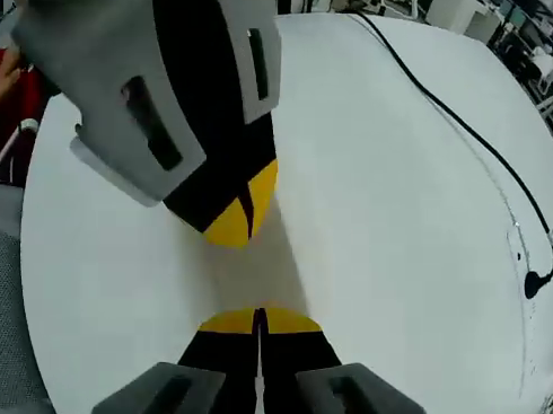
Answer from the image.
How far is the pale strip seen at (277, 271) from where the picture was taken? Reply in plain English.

In camera coordinates, the pale strip seen at (277, 271) has a depth of 17.2 cm.

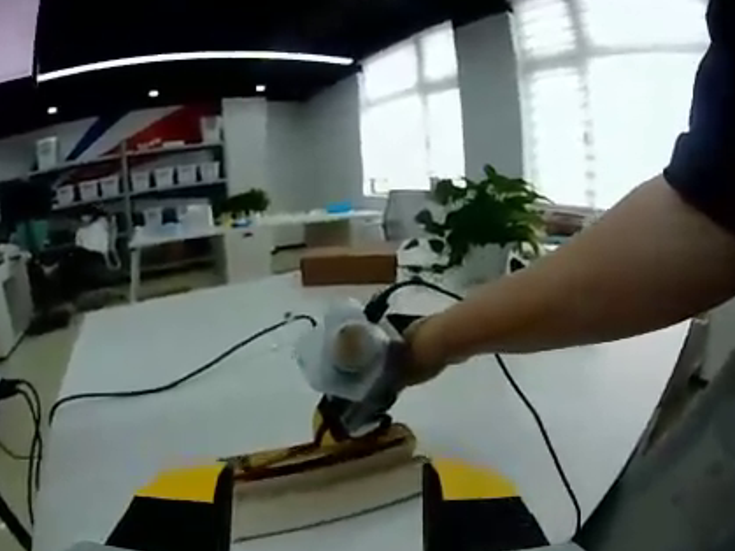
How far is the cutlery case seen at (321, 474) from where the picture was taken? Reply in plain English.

In camera coordinates, the cutlery case seen at (321, 474) has a depth of 36.6 cm.

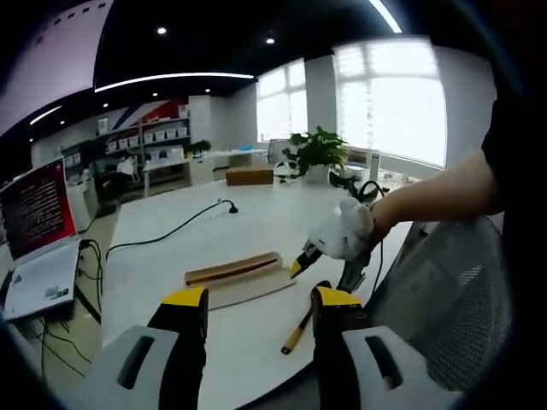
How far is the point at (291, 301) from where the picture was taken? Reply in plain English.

In camera coordinates, the point at (291, 301) has a depth of 32.6 cm.

